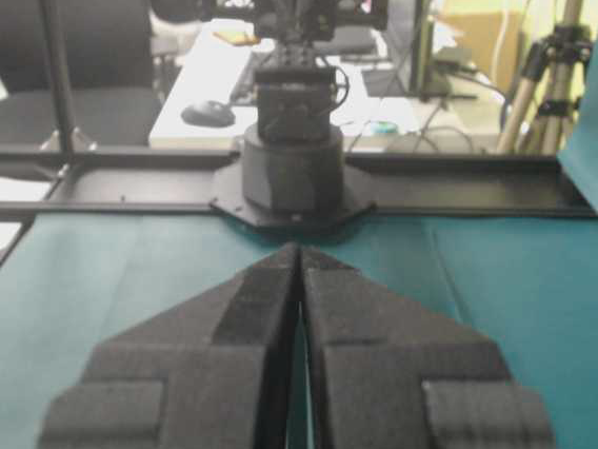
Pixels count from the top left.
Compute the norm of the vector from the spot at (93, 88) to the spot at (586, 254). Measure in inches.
roughly 50.6 in
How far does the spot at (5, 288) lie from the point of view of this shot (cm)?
Looks like 57.3 cm.
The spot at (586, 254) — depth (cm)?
Roughly 63.9 cm.
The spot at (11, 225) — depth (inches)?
Roughly 29.8 in from the viewpoint.
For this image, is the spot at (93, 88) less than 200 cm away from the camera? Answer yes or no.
yes
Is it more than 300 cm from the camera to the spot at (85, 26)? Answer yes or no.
no
